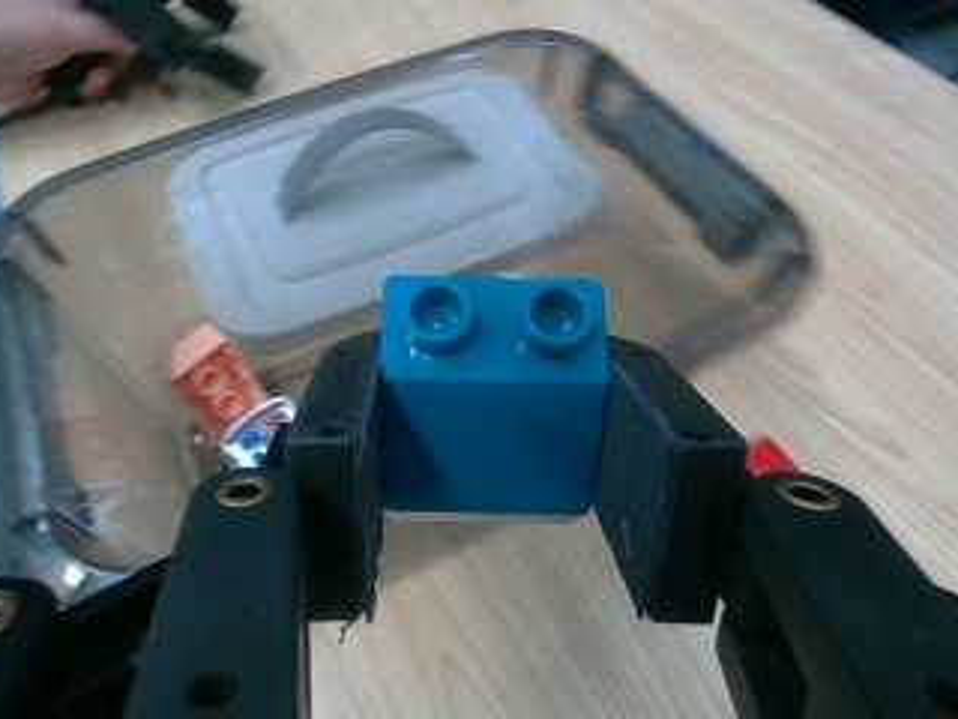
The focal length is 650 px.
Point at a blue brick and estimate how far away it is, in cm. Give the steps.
Pixel: (495, 343)
Edge pixels: (491, 512), (495, 279)
Span in the image = √((495 − 491)² + (512 − 279)²) = 233 px
Real span ≈ 3.9 cm
Depth = focal length × real span ÷ span in the image = 650 × 3.9 ÷ 233 = 10.9 cm
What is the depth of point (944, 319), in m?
0.332
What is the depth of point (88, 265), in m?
0.244
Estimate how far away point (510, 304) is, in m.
0.105
